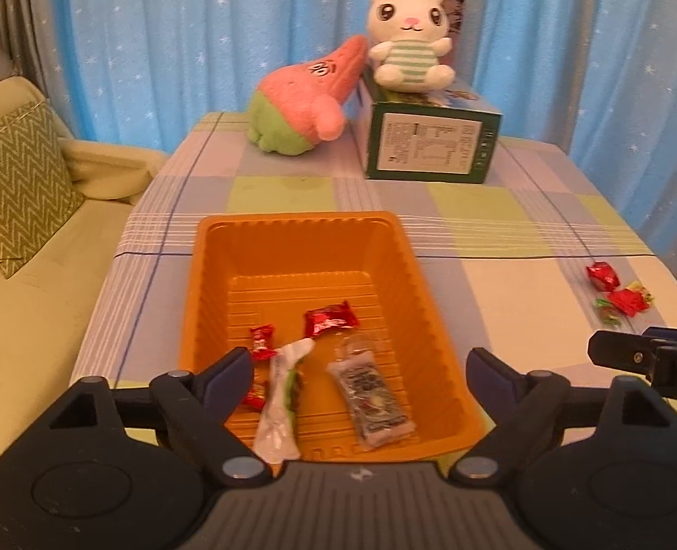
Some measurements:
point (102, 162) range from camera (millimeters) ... 1010
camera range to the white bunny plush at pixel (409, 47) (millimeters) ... 497
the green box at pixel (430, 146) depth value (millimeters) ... 566
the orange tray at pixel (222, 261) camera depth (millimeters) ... 409
